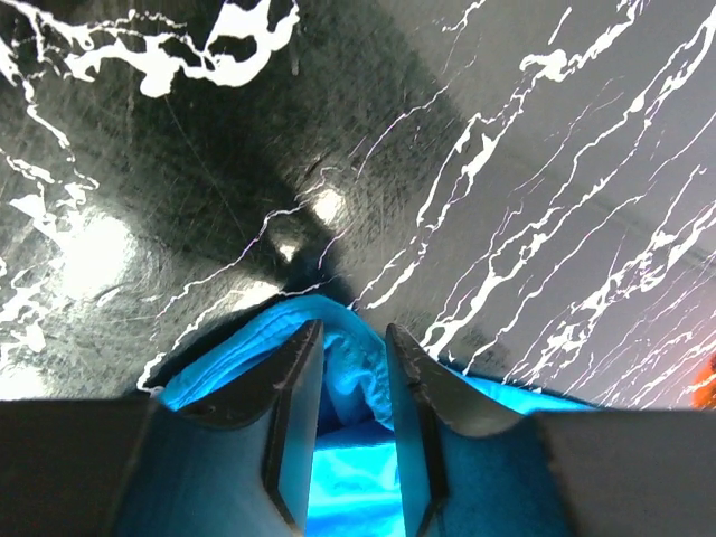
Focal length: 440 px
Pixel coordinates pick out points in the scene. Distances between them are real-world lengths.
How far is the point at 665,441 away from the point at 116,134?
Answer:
Around 12.1 centimetres
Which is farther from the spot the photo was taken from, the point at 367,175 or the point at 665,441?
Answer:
The point at 367,175
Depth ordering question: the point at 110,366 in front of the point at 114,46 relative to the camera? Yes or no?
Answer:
No
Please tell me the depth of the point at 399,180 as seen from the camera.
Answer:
Around 15.1 centimetres
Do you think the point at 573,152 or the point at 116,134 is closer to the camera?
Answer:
The point at 116,134
